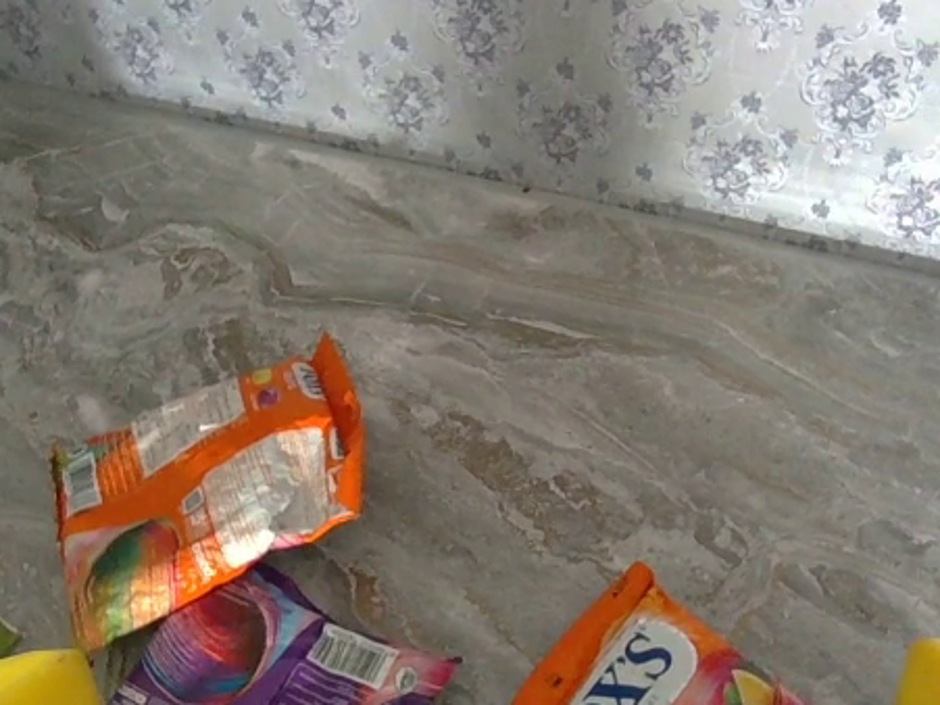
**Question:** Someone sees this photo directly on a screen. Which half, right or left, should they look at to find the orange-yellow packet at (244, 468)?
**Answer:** left

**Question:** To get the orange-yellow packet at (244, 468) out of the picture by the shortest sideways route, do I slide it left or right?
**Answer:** left

